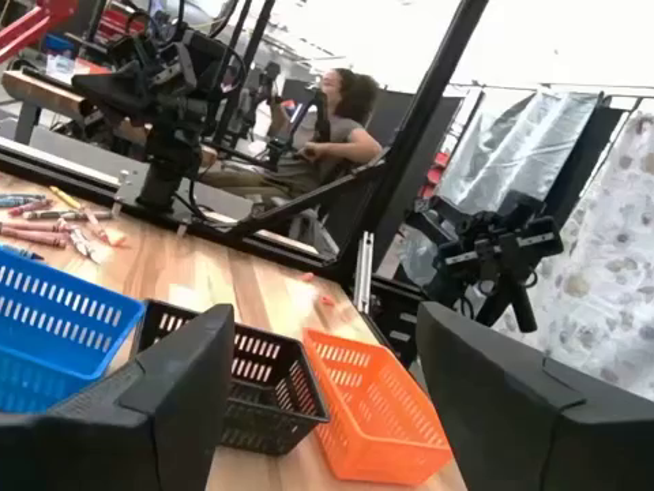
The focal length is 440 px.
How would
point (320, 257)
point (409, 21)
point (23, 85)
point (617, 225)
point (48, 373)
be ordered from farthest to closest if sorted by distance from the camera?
point (409, 21) > point (617, 225) > point (23, 85) > point (320, 257) > point (48, 373)

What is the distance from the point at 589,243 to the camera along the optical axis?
213.3 centimetres

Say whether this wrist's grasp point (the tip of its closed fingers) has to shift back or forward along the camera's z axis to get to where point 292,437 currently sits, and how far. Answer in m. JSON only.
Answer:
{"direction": "forward", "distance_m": 0.240}

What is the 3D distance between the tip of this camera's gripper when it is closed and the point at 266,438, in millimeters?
274

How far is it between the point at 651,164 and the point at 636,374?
881 millimetres

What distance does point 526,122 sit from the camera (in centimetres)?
256.2

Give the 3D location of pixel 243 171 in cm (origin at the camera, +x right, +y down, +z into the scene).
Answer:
(-36.4, -31.9, 188.0)

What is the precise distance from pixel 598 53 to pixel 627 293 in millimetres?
1176

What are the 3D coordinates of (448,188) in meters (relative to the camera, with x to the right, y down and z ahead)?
(0.792, -0.371, 2.985)

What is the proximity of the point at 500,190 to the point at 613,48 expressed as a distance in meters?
0.82

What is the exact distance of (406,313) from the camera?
35.43 inches

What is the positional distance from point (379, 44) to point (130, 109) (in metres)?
4.68

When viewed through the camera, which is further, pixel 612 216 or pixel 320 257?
pixel 612 216

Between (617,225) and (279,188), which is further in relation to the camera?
(617,225)

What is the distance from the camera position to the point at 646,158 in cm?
200.9

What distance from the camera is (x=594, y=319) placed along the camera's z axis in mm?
2034

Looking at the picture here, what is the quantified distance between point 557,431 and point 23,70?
1.98 m

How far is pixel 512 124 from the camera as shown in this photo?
2653 millimetres

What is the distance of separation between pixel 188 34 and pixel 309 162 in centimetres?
133.6

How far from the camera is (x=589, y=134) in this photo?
2.30m

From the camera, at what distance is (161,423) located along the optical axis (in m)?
0.06

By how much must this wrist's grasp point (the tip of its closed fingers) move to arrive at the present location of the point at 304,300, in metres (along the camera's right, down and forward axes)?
(-0.037, 0.066, 0.579)

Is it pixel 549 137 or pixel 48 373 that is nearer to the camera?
pixel 48 373

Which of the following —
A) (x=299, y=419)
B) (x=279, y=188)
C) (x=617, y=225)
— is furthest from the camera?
(x=617, y=225)

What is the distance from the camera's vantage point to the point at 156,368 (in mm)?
69

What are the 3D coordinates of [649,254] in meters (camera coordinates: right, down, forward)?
(1.307, 0.037, 1.904)

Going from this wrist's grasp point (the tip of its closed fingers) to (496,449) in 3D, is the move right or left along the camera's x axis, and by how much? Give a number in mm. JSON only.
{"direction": "right", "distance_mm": 28}
